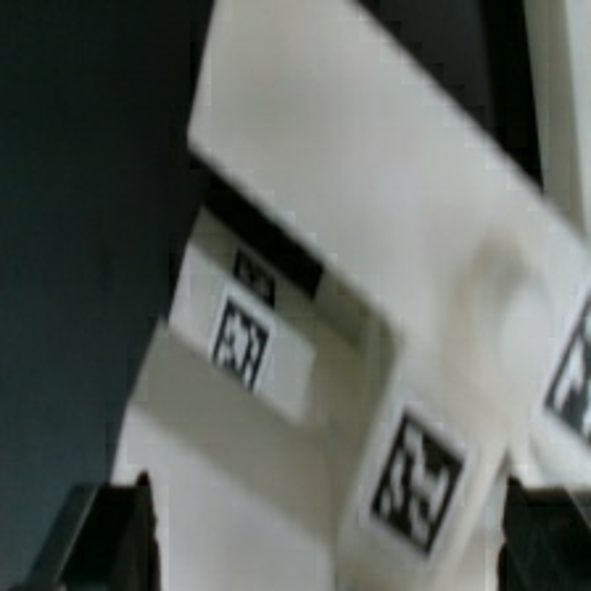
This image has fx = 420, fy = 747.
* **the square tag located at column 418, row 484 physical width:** 19 millimetres
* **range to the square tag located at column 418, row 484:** 113 millimetres
